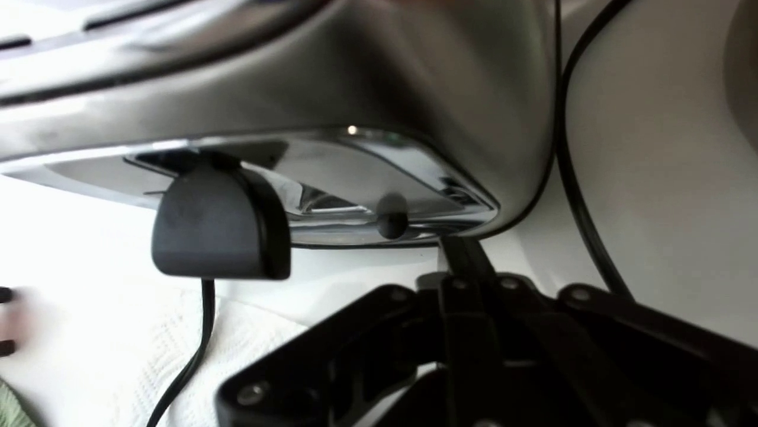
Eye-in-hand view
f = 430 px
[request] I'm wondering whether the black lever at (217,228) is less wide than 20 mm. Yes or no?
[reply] No
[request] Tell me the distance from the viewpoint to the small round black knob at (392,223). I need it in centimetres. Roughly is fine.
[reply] 18 cm
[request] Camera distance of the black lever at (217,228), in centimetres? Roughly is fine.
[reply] 11 cm
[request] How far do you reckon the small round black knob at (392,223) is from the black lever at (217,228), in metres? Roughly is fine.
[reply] 0.09 m
